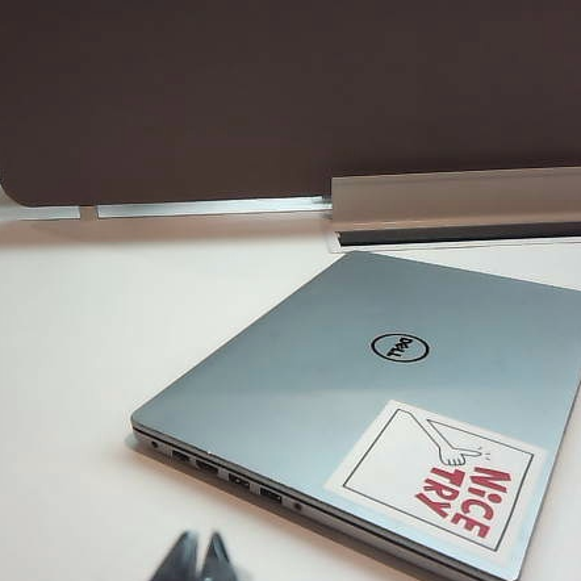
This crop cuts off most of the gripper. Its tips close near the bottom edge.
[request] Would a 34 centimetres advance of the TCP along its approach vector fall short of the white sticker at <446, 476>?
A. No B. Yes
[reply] A
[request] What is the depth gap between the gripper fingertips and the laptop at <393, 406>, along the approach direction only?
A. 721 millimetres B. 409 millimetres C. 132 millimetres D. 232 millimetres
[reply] D
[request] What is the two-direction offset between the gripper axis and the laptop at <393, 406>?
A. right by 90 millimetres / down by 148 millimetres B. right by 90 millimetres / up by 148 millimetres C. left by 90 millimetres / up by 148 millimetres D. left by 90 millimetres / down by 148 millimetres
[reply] A
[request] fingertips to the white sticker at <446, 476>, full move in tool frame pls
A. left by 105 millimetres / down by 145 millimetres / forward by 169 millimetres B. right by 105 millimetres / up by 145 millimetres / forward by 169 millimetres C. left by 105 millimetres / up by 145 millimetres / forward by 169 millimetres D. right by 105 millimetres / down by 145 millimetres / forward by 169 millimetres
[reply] D
